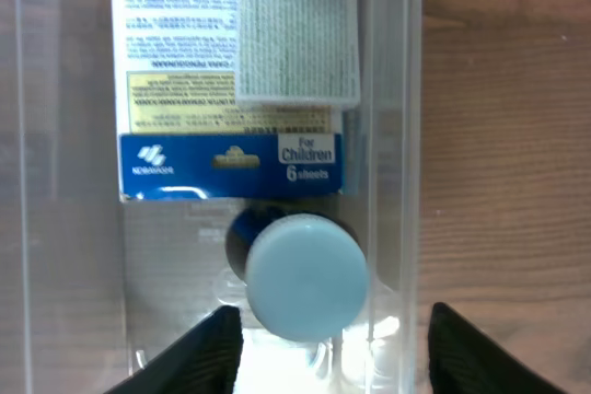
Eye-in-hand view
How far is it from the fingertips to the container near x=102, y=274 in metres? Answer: approx. 0.148 meters
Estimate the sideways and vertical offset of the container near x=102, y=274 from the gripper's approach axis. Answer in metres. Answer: left by 0.117 meters / down by 0.046 meters
